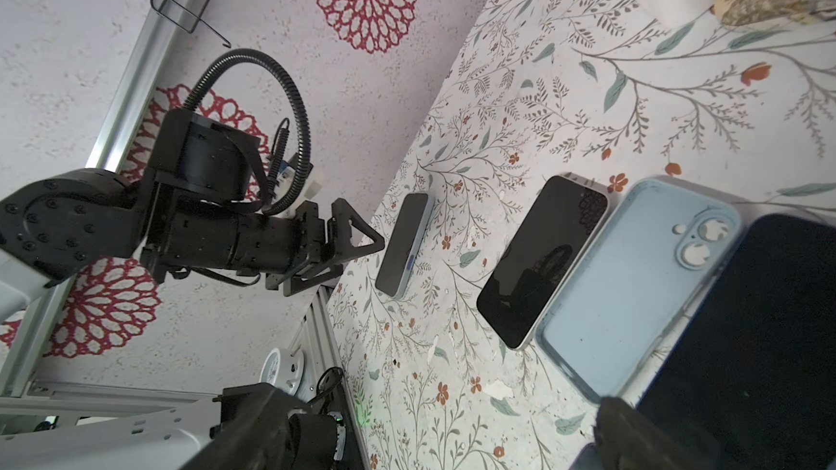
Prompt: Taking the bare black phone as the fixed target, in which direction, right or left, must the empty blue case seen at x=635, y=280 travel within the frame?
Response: right

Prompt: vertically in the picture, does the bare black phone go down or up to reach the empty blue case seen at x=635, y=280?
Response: up

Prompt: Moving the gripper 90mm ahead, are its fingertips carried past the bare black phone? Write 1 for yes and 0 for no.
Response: 1

